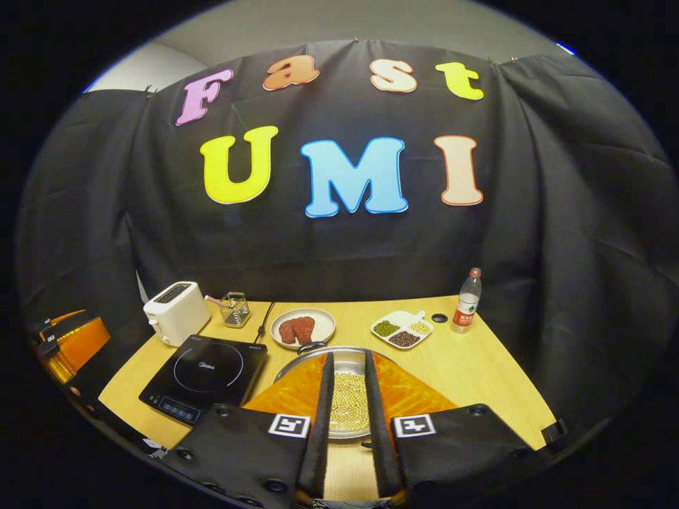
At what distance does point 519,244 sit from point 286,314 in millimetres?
936

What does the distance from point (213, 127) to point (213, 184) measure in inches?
11.47

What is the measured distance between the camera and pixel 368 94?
24.94 inches

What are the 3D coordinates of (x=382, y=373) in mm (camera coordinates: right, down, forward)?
(23, 75, 108)

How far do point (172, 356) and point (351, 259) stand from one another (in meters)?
0.697

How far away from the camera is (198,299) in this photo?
2.183 ft

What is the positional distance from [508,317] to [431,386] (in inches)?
25.52

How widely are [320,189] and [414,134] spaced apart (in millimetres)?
406

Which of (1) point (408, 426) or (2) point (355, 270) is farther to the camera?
(2) point (355, 270)

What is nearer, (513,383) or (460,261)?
(513,383)

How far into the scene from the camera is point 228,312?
677 mm

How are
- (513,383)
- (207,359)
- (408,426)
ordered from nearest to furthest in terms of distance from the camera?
(408,426) → (513,383) → (207,359)

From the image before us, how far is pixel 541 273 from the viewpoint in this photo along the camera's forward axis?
615 mm

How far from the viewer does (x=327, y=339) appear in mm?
612

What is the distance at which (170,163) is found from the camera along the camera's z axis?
71.4 centimetres

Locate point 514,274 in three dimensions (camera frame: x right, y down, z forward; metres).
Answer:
(0.720, 0.090, 0.730)

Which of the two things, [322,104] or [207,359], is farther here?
[322,104]

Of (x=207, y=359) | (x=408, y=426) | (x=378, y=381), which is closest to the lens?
(x=408, y=426)

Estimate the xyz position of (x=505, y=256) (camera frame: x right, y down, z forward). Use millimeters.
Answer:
(655, 3, 727)

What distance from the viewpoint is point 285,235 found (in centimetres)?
80.4

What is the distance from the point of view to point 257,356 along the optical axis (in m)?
0.486

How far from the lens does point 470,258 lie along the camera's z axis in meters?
0.778

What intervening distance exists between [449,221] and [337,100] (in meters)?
0.657
